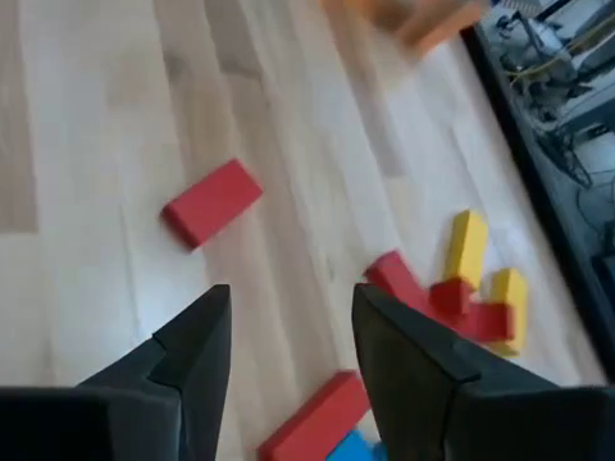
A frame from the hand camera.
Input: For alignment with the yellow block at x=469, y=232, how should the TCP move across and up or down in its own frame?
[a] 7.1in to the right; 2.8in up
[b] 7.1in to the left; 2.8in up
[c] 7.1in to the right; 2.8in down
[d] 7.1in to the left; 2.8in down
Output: c
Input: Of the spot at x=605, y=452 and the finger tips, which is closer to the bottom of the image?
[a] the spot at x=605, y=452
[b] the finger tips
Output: a
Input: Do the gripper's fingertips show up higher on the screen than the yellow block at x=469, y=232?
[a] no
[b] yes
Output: a
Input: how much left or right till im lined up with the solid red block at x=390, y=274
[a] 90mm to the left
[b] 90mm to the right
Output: b
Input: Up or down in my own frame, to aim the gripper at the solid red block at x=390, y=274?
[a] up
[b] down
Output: b
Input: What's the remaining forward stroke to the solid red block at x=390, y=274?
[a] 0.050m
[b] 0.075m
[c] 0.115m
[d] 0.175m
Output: d
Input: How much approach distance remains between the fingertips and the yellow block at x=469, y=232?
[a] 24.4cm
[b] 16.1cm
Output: a
